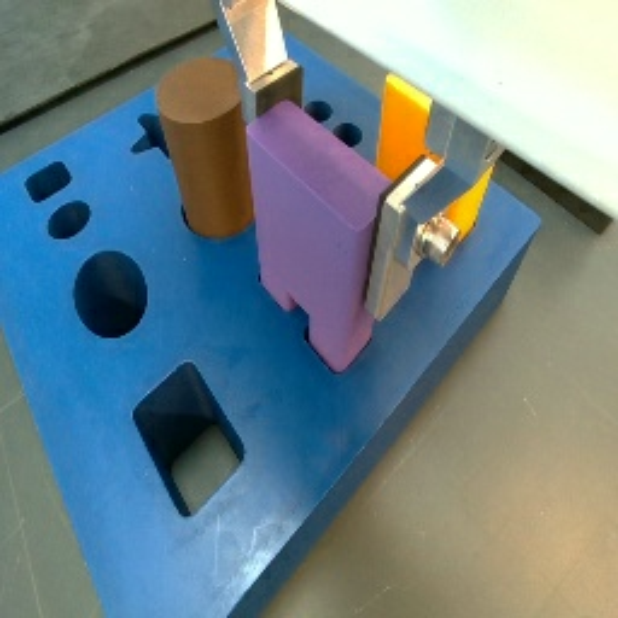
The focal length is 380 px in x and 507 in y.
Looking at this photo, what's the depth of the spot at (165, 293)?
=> 0.179 metres
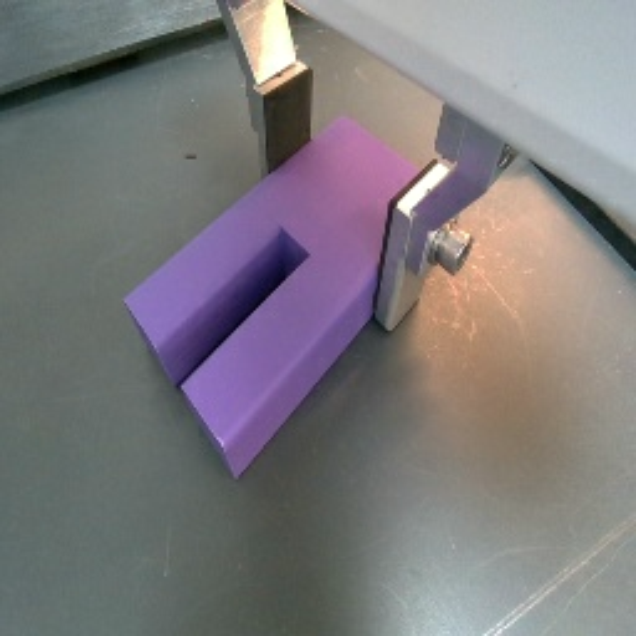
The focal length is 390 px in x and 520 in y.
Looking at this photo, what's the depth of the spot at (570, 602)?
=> 0.098 metres
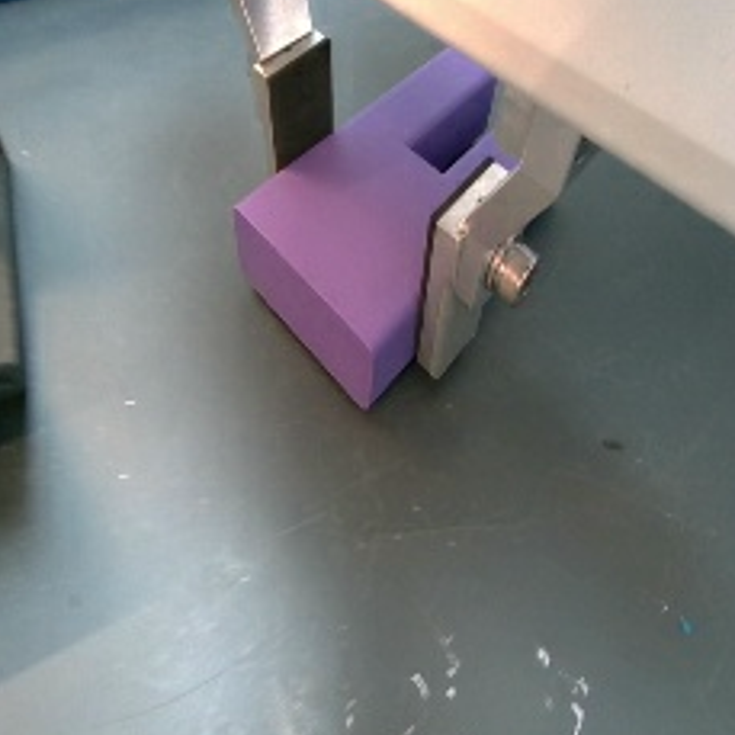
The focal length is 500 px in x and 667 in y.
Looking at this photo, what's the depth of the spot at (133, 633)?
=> 0.105 metres
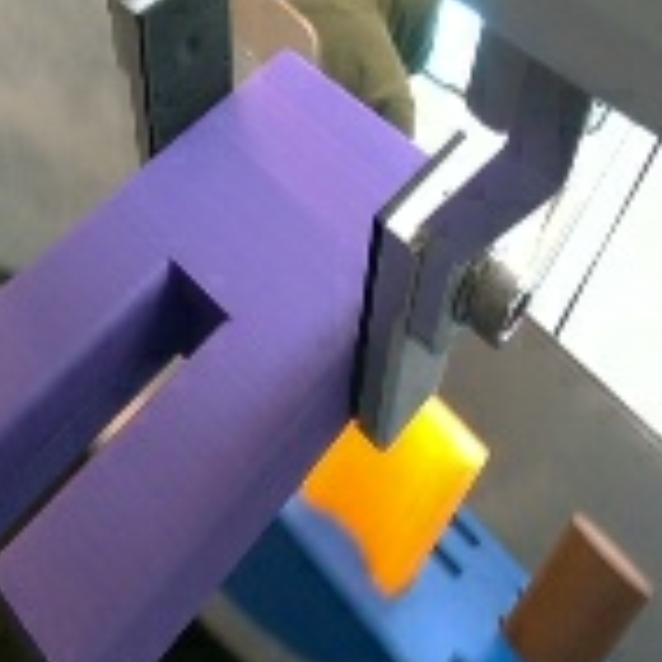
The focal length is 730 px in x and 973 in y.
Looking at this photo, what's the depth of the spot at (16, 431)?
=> 0.168 metres
